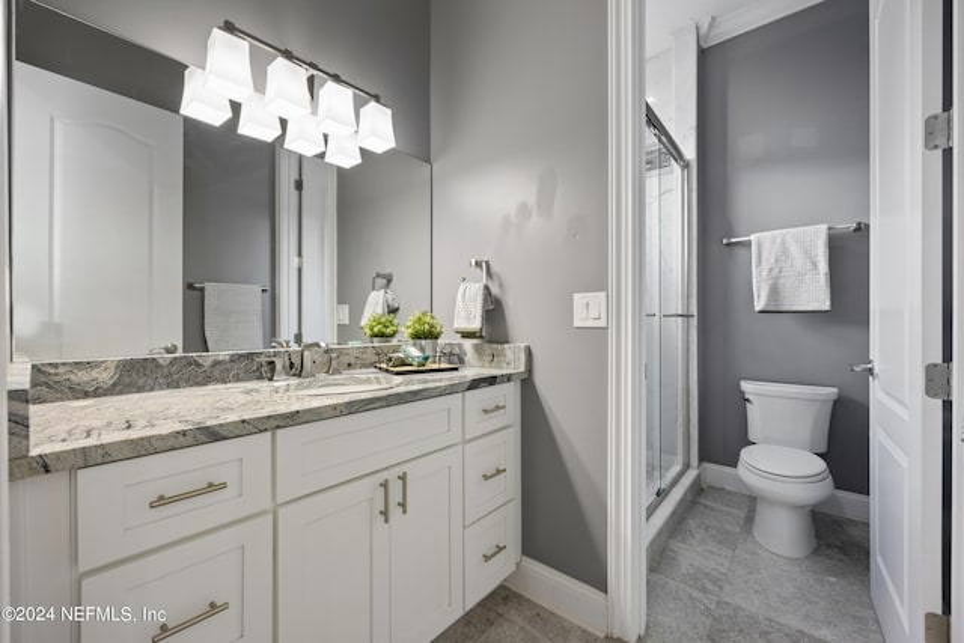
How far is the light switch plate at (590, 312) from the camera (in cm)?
147.9
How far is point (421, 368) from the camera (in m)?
1.65
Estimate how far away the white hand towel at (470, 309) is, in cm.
172.1
